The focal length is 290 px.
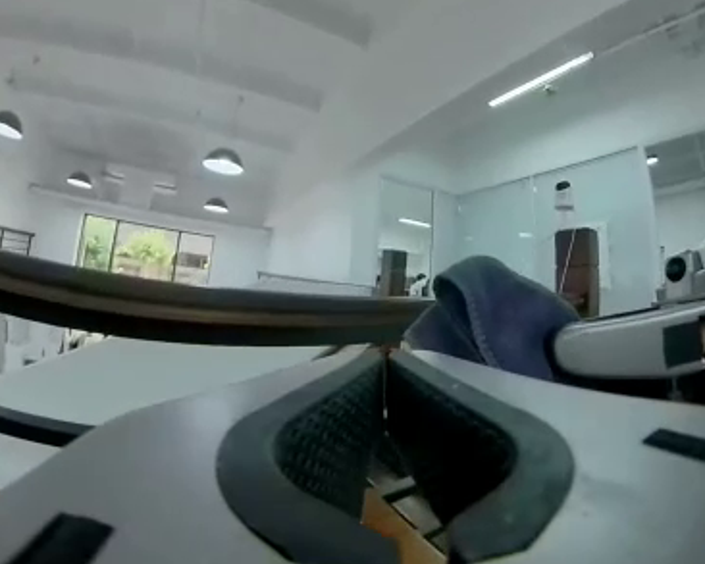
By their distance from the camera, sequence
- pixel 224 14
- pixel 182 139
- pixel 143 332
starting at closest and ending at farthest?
1. pixel 143 332
2. pixel 224 14
3. pixel 182 139

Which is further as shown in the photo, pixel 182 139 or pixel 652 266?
pixel 182 139

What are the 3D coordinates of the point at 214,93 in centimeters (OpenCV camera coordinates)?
(-251.2, -313.2, 415.9)

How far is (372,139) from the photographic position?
2847 millimetres

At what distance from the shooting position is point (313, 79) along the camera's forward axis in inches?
154.64

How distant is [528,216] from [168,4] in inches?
220.31

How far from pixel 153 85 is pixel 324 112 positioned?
3.166m

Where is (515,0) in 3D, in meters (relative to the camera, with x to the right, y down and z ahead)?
(1.056, -1.805, 1.148)

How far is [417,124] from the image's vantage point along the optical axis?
222.1 centimetres

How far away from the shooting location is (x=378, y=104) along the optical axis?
9.032ft

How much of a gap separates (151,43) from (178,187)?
3.900m

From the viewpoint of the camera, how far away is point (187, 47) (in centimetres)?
316.0

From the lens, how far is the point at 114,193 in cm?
592.8

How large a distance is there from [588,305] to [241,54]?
4.940 metres

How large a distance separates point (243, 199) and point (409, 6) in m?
5.996

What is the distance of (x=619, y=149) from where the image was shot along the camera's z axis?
219.5 cm

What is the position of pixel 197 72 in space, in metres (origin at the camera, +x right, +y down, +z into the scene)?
(-2.524, -3.073, 3.498)

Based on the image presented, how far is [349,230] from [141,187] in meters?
5.800

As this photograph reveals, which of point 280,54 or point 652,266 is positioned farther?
point 280,54

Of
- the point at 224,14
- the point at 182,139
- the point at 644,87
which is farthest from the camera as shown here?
the point at 182,139

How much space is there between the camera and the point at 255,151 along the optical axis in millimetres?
6372

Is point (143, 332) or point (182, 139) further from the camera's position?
point (182, 139)

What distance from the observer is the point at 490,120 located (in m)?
3.718
